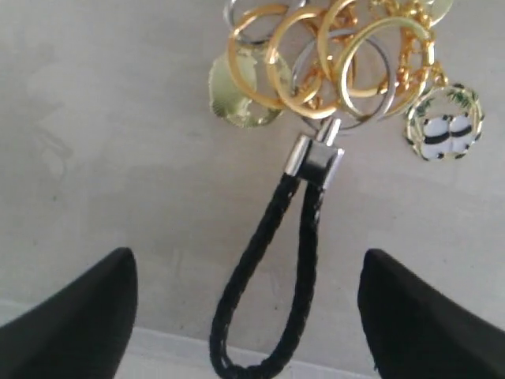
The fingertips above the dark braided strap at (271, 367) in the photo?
yes
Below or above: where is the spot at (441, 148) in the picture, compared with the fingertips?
above
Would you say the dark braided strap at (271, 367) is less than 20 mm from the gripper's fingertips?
no
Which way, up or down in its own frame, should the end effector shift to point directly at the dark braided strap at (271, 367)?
down
